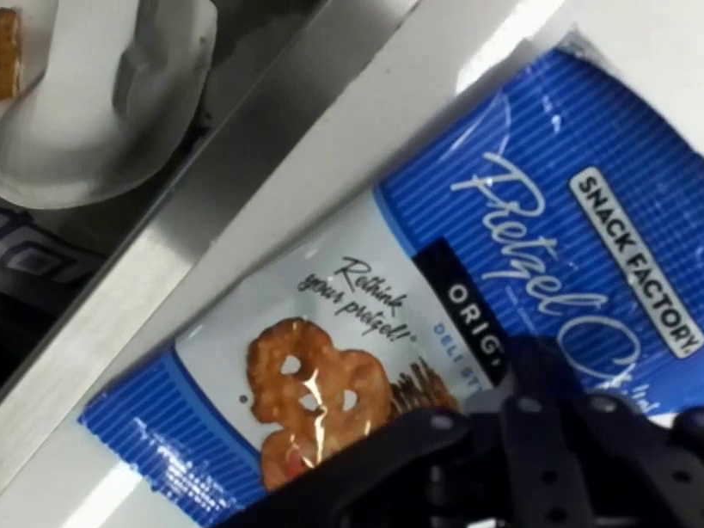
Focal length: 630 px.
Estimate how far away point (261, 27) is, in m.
0.340
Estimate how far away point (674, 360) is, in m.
0.166
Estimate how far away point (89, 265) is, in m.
0.373
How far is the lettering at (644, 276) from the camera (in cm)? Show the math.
Actual size ≈ 5.6 cm
Endpoints: (578, 173), (693, 353)
Size in the image = √((693 − 578)² + (353 − 173)²) = 214 px
Distance from the camera = focal length × actual size ÷ size in the image = 630 × 5.6 ÷ 214 = 16.5 cm
